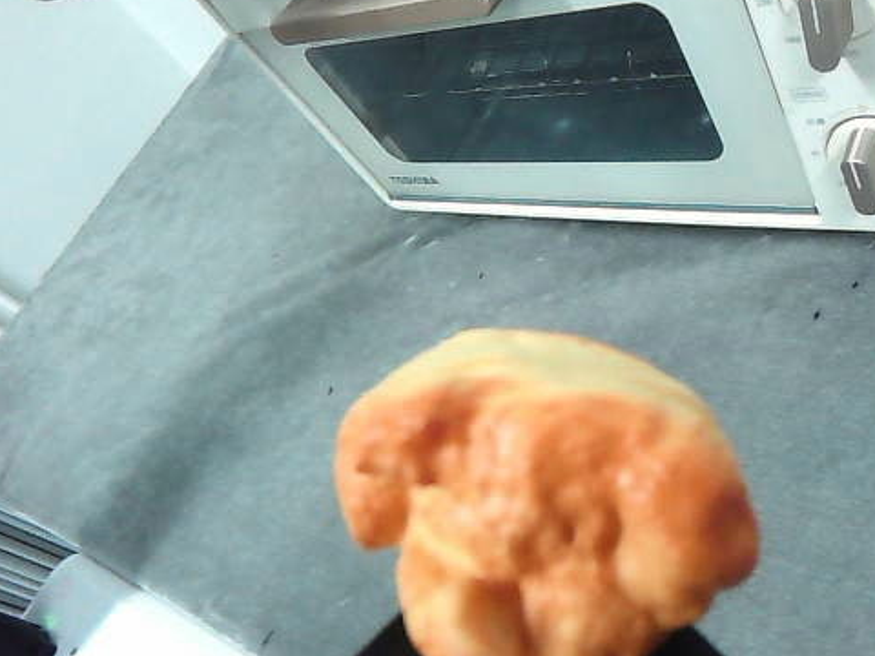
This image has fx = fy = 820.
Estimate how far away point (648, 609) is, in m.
0.08
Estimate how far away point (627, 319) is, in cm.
44.0
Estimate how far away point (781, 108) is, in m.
0.33
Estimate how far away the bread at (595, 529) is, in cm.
8.6
